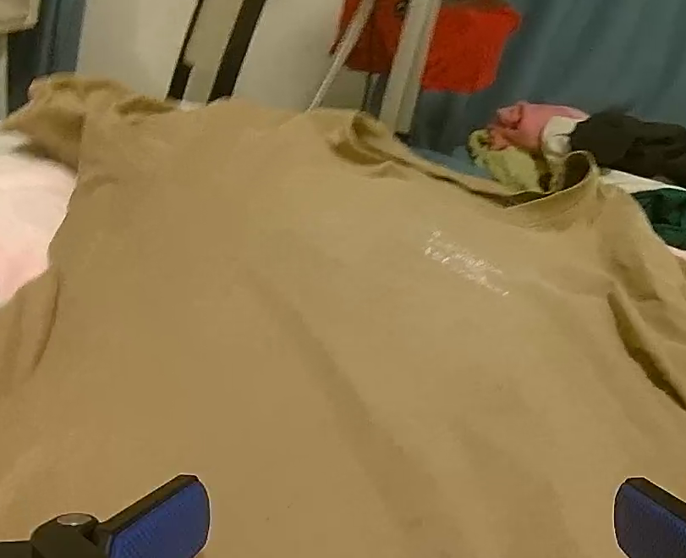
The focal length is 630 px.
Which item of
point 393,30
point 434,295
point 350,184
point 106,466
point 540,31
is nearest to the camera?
point 106,466

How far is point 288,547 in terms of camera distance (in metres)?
0.200

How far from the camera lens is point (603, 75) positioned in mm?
1660

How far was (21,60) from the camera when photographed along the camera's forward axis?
184.4cm

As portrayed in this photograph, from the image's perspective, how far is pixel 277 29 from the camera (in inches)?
70.35

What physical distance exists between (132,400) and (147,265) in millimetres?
104

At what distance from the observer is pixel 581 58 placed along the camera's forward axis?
5.464ft

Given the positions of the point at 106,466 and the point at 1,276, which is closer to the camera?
the point at 106,466

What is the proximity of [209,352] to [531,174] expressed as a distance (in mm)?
1310

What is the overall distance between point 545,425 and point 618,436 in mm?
42

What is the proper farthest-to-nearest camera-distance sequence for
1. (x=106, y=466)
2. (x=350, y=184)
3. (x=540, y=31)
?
(x=540, y=31) → (x=350, y=184) → (x=106, y=466)

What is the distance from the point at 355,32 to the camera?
123.2 centimetres

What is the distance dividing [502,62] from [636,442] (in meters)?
1.598

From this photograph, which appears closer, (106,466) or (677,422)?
(106,466)

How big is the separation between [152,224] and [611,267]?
32.9cm

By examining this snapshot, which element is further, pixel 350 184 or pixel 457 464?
pixel 350 184

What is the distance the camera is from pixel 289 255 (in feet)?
1.210

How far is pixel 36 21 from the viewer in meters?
1.710

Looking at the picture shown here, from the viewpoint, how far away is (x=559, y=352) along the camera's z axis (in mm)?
341

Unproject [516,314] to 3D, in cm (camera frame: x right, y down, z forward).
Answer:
(10.4, 2.1, 36.8)

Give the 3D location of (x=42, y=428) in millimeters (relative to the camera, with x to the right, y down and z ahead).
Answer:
(-115, 54, 215)

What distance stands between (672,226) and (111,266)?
1.287 metres

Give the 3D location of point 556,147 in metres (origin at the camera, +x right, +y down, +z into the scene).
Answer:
(0.495, -0.315, 1.405)
